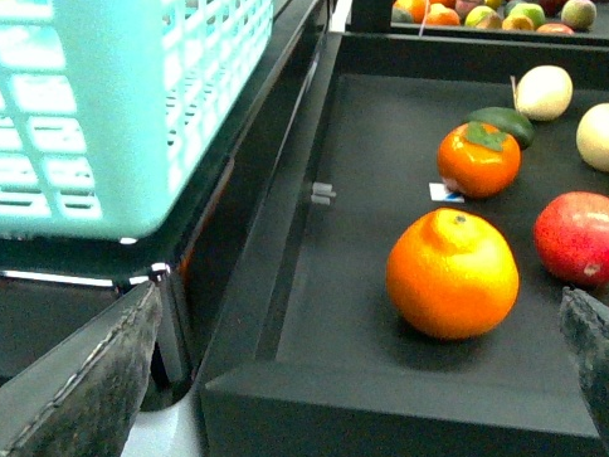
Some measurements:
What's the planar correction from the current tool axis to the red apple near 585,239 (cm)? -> Right by 20.6 cm, then down by 15.8 cm
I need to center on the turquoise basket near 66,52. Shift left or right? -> Left
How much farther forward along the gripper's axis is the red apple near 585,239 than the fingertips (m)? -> 0.247 m
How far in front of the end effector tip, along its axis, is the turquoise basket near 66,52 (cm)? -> 6.7 cm
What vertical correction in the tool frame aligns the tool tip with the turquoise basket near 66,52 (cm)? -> Up by 3.4 cm
